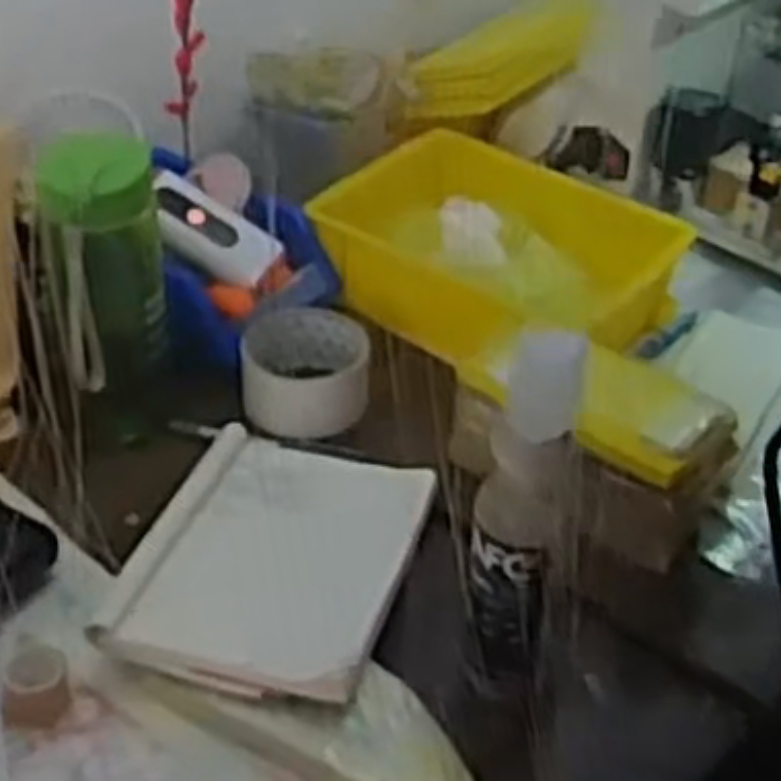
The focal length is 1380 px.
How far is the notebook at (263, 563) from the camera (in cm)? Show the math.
Edges: (150, 527), (391, 607)
Physical span: about 14.8 cm
Span in pixels = sqrt((391 - 150)^2 + (607 - 527)^2) = 254 px
Depth = focal length * physical span / span in pixels = 1380 * 14.8 / 254 = 80.4 cm
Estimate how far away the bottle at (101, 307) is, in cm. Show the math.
Edges: (88, 131), (125, 446)
Physical span: about 19.7 cm
Span in pixels = sqrt((125 - 88)^2 + (446 - 131)^2) = 317 px
Depth = focal length * physical span / span in pixels = 1380 * 19.7 / 317 = 85.8 cm
